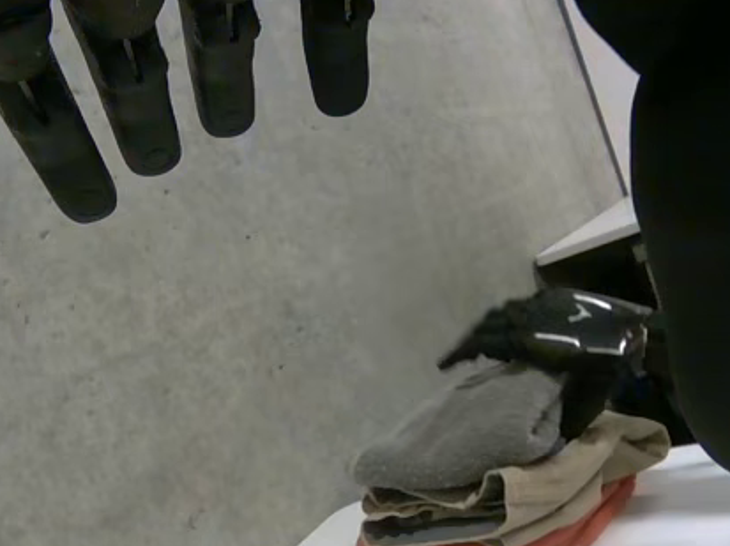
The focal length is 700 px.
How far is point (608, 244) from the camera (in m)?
1.766
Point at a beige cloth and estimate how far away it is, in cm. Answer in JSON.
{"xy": [520, 502], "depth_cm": 49.7}
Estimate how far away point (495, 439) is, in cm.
52.0
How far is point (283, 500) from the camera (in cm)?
87.9
